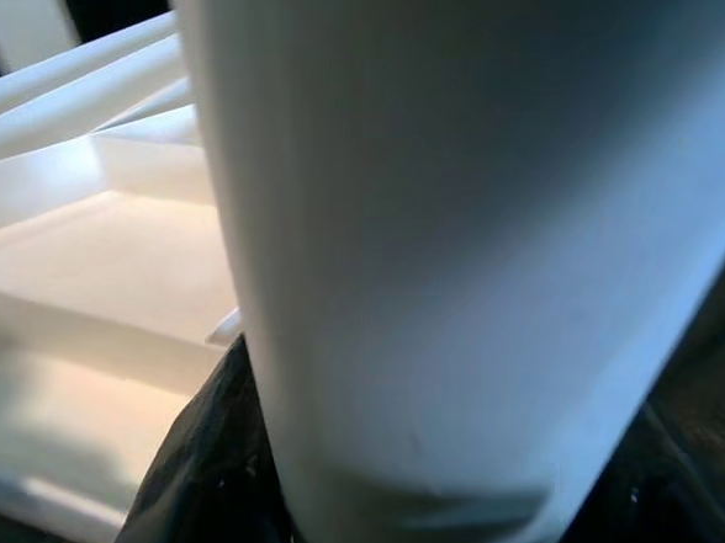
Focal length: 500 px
| depth to the spot at [506, 257] (inches) | 2 |
| the spot at [427, 84] ↔ the spot at [168, 457] distance (inches) | 2 |
| the spot at [533, 177] camera distance (inches) | 2 |
| dist the spot at [506, 257] to the spot at [179, 421] (inches) | 2 |
| distant one of the spot at [354, 96], the spot at [179, 421] | spot at [179, 421] |
| farther from camera (the spot at [168, 457] vs the spot at [427, 84]) | spot at [168, 457] |
| the spot at [533, 177] ↔ the spot at [324, 520] distance (inches) | 2 |
